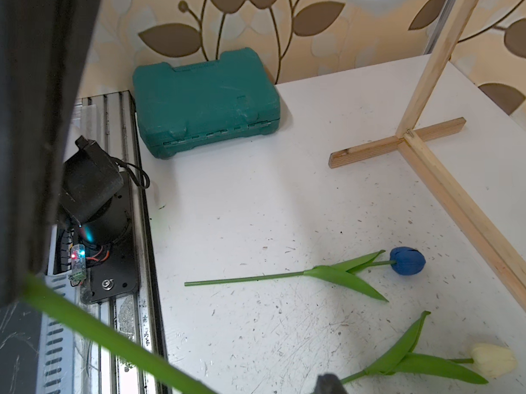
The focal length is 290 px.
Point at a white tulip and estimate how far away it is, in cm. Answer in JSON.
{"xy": [496, 361], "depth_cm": 31.2}
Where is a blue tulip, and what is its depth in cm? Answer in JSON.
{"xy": [410, 260], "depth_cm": 37.6}
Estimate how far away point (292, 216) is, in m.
0.443
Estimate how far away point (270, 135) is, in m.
0.532
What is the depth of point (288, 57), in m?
0.629
